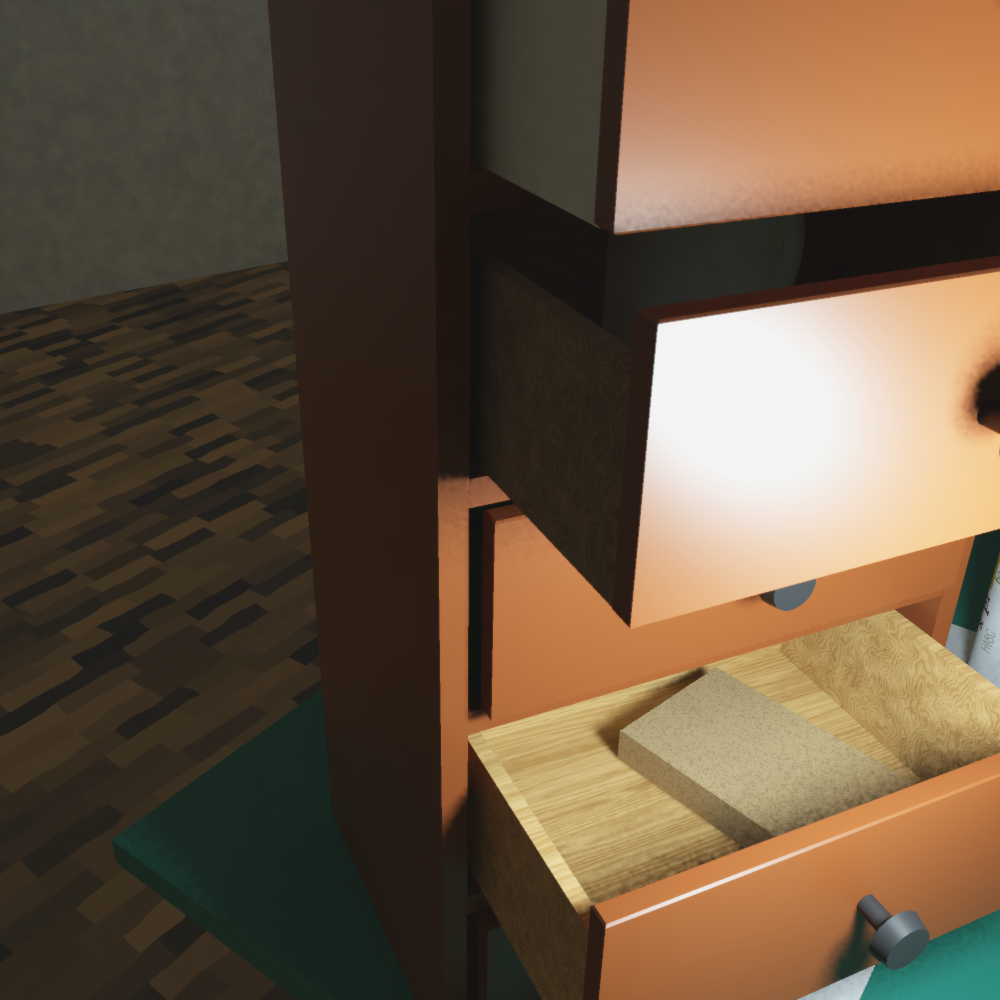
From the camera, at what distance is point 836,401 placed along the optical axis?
35.2cm

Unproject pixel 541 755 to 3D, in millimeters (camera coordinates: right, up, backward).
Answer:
(25, -154, -662)

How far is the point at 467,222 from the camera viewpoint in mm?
399

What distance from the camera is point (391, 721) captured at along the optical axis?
23.30 inches

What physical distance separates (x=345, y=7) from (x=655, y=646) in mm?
313

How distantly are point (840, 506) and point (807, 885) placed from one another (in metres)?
0.195

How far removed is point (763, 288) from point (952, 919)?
13.02 inches

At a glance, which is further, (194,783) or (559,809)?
(194,783)

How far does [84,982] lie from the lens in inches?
59.72

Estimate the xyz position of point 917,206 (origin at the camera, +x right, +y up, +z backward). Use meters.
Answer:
(0.216, 0.152, -0.568)

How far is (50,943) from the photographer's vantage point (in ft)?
5.154

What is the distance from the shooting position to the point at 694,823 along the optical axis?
0.617 m

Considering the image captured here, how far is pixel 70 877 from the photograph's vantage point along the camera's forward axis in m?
1.675

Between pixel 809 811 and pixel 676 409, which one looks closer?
pixel 676 409

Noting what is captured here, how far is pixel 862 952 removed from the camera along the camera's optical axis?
527 millimetres

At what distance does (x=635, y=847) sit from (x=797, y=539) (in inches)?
11.34

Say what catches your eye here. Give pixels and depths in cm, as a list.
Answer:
- box (749, 761): 62.7 cm

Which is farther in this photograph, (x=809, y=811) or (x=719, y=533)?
(x=809, y=811)
